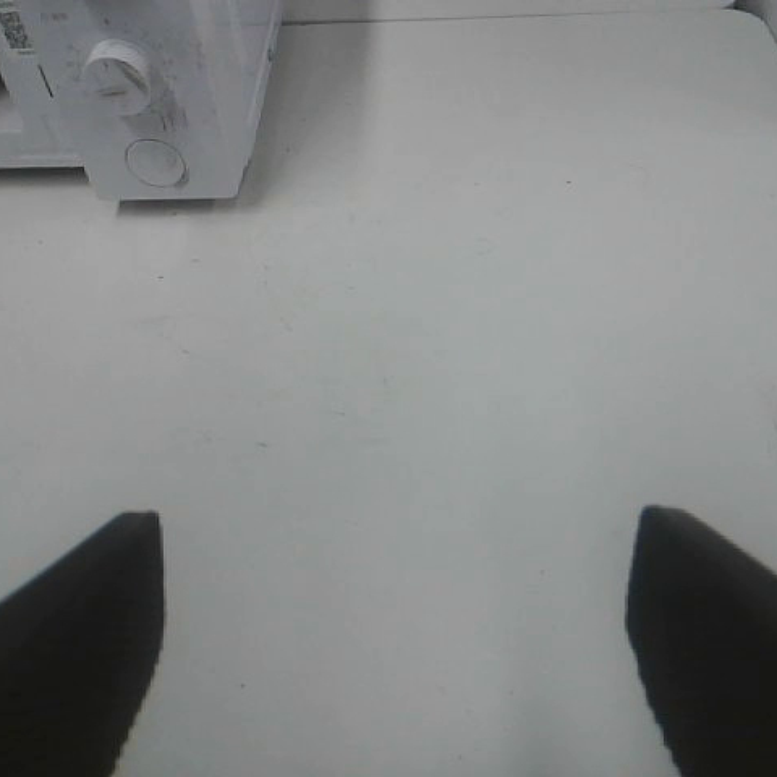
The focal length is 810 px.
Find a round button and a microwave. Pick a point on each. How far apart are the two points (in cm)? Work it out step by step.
Round button: at (154, 161), depth ~ 49.9 cm
Microwave: at (131, 93), depth ~ 44.4 cm
Gap across the image ~ 2.4 cm
Depth gap = 49.9 - 44.4 = 5.5 cm
Distance = sqrt(gap across the image**2 + depth gap**2) = sqrt(2.4**2 + 5.5**2) = 6.0 cm
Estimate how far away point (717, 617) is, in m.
0.094
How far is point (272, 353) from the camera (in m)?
0.462
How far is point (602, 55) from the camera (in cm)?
64.0
